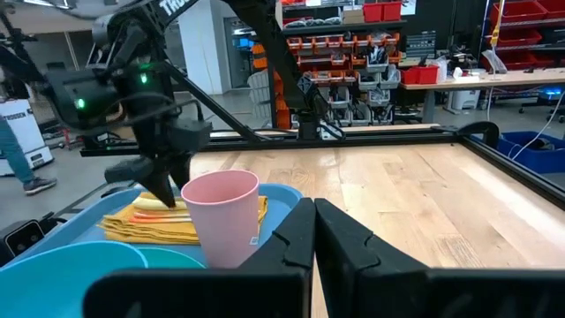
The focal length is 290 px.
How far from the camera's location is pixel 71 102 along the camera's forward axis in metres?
0.327

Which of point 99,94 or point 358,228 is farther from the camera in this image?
point 99,94

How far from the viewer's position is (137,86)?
0.370 m

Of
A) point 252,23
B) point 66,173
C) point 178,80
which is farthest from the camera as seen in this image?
point 66,173

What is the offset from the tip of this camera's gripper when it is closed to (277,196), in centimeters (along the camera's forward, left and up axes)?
(38.8, 2.1, -4.4)

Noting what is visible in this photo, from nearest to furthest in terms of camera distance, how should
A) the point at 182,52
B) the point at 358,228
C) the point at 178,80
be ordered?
the point at 358,228
the point at 178,80
the point at 182,52

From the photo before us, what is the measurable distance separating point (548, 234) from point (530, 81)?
2337mm

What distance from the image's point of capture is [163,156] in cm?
41.1

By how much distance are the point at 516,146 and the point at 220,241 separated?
2.841 meters

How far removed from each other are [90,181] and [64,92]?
2895mm

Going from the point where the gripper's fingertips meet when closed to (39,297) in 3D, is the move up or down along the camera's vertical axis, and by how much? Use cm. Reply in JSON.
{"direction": "down", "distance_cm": 10.2}

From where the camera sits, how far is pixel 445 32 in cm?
346.9

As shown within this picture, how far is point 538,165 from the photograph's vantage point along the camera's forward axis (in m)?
2.240

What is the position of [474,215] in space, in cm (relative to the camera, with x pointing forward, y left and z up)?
(40.7, -27.3, -7.9)

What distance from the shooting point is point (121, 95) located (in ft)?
1.201

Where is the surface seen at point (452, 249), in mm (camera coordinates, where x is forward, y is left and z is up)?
(348, -206, -109)

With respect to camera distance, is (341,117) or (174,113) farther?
(341,117)

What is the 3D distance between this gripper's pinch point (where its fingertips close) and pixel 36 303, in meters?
0.287

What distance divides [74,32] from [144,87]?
5.595m

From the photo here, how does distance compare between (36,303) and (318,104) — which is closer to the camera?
(36,303)

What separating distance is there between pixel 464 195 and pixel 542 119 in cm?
385.1

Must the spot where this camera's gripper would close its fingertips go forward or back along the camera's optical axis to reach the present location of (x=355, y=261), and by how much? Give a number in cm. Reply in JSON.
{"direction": "back", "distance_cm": 4.9}

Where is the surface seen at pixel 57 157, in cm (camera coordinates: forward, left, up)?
(351.3, 278.6, 3.6)

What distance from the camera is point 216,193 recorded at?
345 mm

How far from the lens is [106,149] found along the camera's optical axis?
2.598ft

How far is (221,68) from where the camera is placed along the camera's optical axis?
4922mm

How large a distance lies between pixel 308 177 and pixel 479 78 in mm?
2288
